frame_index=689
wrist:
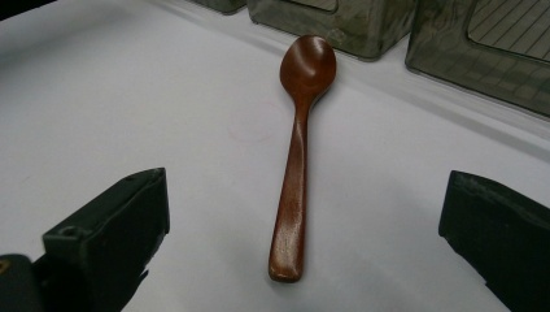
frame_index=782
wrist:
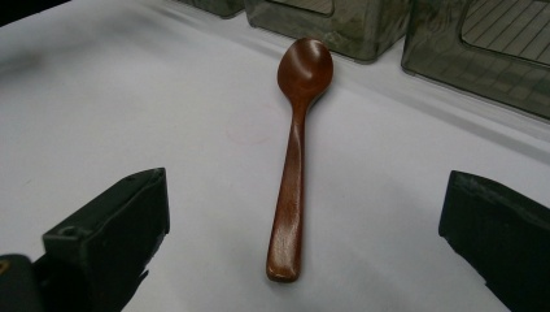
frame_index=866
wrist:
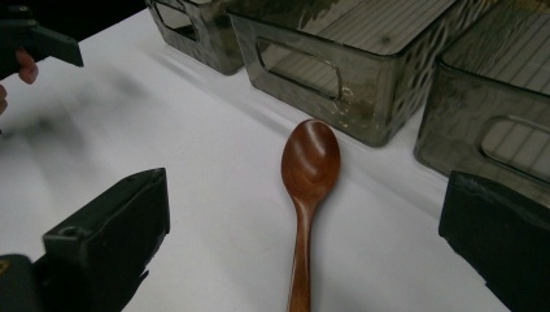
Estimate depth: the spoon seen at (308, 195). 18.0 centimeters
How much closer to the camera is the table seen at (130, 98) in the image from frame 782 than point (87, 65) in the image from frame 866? 14.9 centimeters
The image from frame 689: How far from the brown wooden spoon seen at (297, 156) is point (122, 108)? 16.2 centimeters
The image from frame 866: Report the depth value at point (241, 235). 18.5 centimeters
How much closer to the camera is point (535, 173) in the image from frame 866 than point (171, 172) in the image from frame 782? 4.3 centimeters
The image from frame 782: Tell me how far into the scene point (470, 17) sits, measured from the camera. 15.5 centimeters
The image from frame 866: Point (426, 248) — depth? 15.5 centimeters
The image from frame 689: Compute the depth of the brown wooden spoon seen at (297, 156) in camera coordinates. 16.0 centimeters
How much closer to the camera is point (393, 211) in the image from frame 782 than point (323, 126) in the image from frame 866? 6.5 centimeters
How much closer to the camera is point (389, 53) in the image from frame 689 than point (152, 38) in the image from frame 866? 18.7 centimeters
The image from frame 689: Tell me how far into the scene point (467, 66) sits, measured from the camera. 17.1 centimeters
